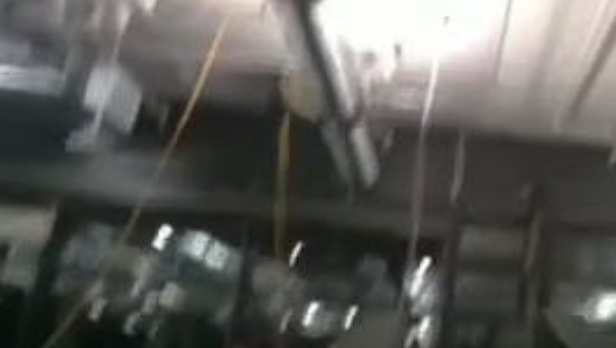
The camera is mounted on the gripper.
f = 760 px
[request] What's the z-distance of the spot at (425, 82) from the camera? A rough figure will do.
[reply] 375 centimeters
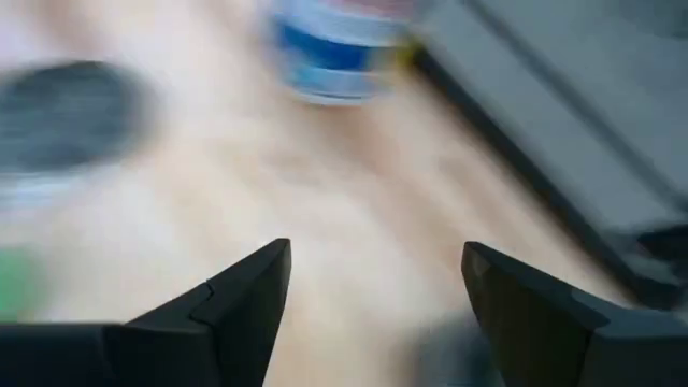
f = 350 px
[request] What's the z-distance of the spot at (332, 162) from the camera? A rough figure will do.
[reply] 27 centimeters
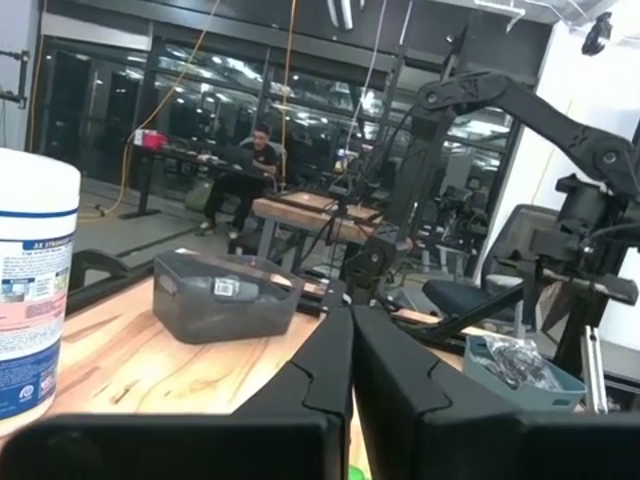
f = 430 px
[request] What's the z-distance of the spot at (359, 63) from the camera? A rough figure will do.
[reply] 383 centimeters
